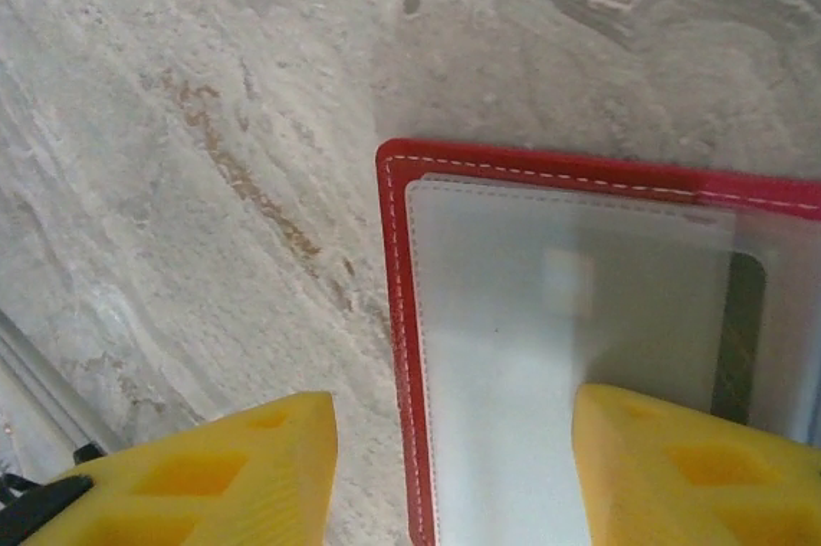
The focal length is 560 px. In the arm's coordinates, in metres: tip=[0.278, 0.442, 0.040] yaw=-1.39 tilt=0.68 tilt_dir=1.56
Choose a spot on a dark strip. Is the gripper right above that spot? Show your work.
Dark strip: at (742, 332)
Spot straight below the gripper: (507, 368)
Gap right in the picture ≈ 0.037 m
Gap up in the picture ≈ 0.021 m
Picture right, in the arm's axes = (cos(yaw), sin(yaw)) = (cos(-1.39), sin(-1.39)) = (0.180, -0.984)
Picture up, in the arm's axes = (-sin(yaw), cos(yaw)) = (0.984, 0.180)
Move = gap right × picture right + gap up × picture up = 0.037 × (0.180, -0.984) + 0.021 × (0.984, 0.180) = (0.027, -0.033) m
Goal = tip + move = (0.278, 0.442) + (0.027, -0.033) = (0.305, 0.409) m
Length of the move = √(0.027² + (-0.033)²) = 0.043 m
Lined up (within 0.02 m)? 0.043 ≥ 0.02, so no
